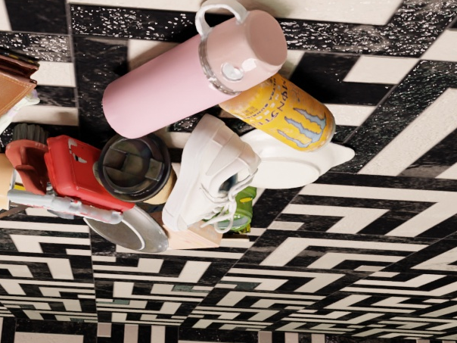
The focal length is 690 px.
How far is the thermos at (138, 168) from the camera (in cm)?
89.5
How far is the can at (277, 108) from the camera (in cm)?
71.2
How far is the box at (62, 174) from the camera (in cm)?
89.5
